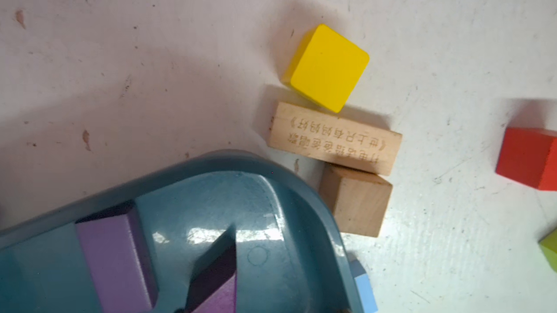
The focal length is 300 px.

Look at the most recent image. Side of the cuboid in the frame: left.
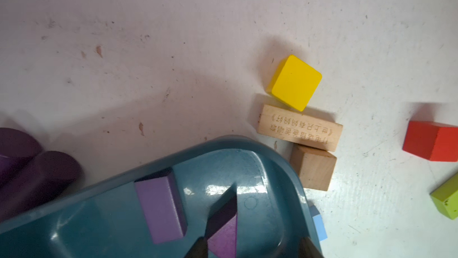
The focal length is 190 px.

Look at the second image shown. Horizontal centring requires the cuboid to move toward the right.
